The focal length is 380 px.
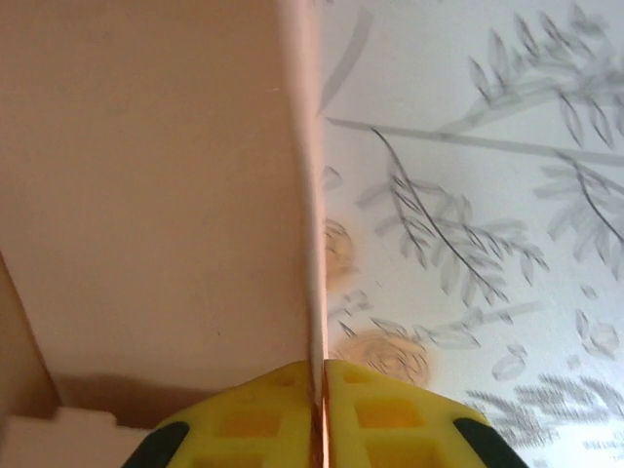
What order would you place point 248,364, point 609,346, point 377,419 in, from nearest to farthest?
point 377,419 → point 609,346 → point 248,364

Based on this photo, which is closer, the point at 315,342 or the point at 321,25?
the point at 321,25

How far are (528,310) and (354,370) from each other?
0.05 metres

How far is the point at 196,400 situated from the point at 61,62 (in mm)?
104

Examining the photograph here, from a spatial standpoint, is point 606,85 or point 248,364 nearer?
point 606,85

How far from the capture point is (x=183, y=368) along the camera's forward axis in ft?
0.40

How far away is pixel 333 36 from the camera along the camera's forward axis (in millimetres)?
78

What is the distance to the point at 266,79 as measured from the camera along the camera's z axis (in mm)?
83

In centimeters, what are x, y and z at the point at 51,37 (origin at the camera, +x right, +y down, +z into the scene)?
(-6.0, -4.5, 8.6)

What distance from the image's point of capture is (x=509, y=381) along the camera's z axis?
103 millimetres

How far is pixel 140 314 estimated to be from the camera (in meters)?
0.11

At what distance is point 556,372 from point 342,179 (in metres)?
0.08

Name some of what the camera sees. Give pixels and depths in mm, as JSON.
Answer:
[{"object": "box", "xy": [145, 175], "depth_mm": 96}]

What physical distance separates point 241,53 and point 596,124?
0.244 feet

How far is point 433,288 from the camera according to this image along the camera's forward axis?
3.81 inches

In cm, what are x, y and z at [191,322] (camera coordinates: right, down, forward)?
(-3.6, 2.6, 11.2)

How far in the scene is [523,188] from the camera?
8.3cm

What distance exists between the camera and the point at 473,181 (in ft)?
0.28
